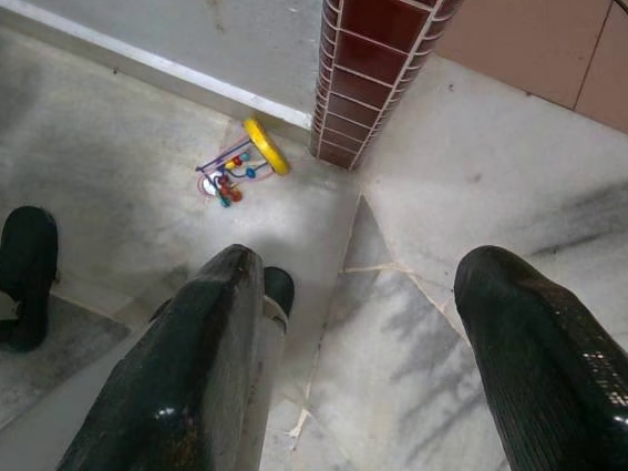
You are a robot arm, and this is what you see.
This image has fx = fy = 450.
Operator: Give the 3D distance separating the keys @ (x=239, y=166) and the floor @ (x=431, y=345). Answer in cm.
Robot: 38
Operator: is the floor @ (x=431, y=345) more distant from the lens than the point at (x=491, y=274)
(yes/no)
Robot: yes
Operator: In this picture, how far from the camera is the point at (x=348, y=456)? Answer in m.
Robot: 0.65
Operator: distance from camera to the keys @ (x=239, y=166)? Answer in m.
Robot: 0.65
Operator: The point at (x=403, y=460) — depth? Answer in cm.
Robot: 65
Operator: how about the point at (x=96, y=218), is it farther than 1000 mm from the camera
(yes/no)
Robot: no
